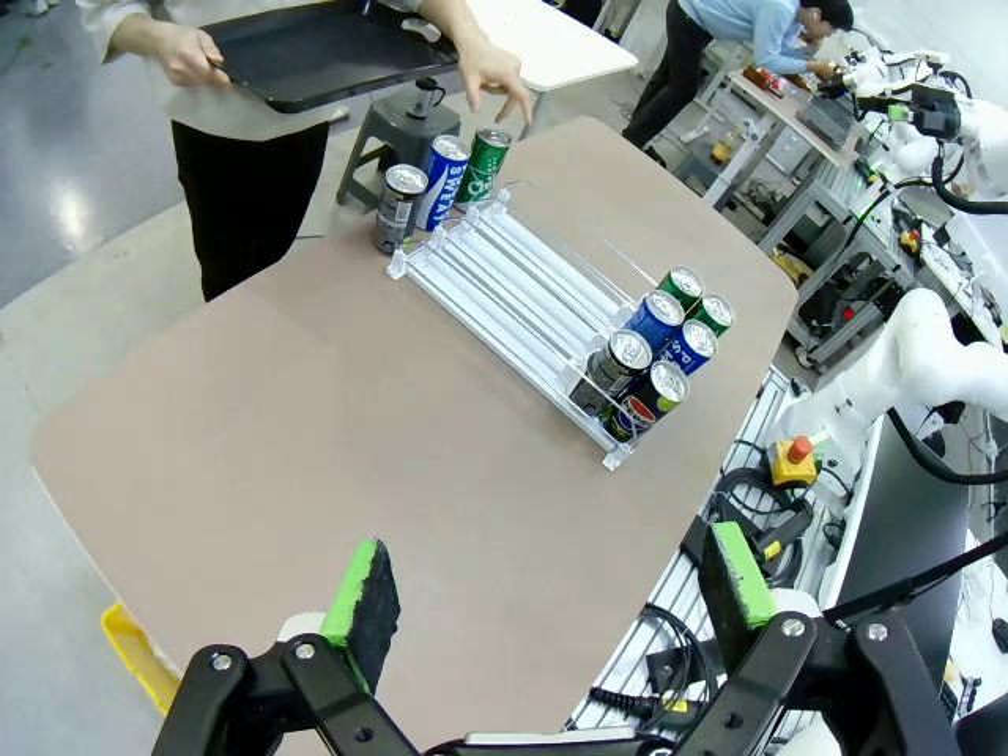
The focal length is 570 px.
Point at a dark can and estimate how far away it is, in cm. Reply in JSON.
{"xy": [621, 361], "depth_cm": 60.1}
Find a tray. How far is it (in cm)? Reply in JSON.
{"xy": [303, 59], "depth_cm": 62.6}
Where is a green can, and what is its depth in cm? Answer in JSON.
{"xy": [492, 142], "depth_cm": 73.0}
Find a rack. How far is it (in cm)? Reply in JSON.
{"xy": [541, 306], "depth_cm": 76.5}
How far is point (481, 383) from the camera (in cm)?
67.3
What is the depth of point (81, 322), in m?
1.37
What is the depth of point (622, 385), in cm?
62.7
